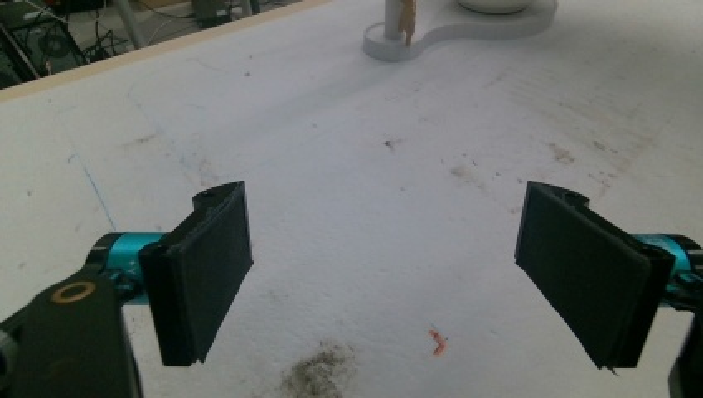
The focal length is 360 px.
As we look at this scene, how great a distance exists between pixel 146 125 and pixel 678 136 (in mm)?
390

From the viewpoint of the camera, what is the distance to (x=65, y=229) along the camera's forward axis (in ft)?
0.665

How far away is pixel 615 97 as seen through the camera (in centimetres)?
29.3

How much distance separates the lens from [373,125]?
0.880 ft

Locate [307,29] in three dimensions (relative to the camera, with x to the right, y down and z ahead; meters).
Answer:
(-0.048, -0.185, 0.390)

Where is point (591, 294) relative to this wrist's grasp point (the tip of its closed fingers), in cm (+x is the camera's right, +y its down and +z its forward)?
(4.3, 1.3, -3.6)

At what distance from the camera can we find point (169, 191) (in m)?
0.223

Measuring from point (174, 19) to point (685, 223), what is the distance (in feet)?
7.821

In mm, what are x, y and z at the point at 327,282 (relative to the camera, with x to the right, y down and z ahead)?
(-12, 41, 179)

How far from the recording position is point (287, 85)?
1.013 feet

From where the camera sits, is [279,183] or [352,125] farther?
[352,125]

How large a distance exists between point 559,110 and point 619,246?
0.250 meters

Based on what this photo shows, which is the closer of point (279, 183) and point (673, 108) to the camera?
point (279, 183)

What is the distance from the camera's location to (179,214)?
0.210 meters

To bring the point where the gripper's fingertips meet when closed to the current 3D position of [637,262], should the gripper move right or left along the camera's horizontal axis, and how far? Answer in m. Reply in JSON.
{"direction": "right", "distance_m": 0.044}

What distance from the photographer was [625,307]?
0.069 m

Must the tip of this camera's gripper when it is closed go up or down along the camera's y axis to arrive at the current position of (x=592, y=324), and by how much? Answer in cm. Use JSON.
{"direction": "down", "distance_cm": 2.0}

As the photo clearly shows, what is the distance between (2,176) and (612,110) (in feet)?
1.441

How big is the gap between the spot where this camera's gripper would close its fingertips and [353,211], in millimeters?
98

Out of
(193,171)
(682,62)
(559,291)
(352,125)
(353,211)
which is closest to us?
(559,291)

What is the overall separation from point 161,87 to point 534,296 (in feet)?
1.053

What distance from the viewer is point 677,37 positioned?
37.5 centimetres

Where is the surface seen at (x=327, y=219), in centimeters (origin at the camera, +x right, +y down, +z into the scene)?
(-1.4, 1.2, 20.7)

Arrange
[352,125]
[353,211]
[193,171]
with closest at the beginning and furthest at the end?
[353,211] < [193,171] < [352,125]

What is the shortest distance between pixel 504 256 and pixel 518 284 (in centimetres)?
1.7

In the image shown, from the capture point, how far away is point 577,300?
0.269ft
